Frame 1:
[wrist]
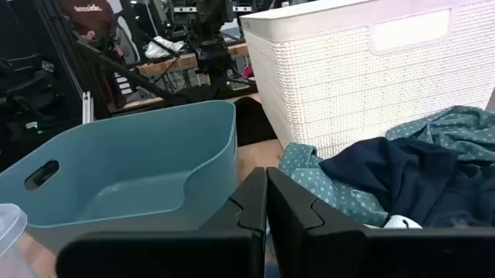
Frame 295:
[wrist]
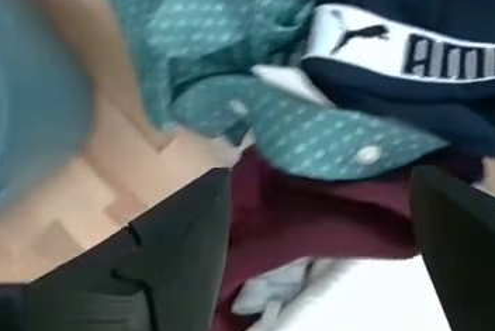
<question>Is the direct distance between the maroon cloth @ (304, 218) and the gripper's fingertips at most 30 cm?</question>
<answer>yes</answer>
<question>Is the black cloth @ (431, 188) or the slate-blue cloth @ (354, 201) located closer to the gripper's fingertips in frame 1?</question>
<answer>the slate-blue cloth</answer>
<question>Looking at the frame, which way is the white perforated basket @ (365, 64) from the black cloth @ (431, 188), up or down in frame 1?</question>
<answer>up</answer>
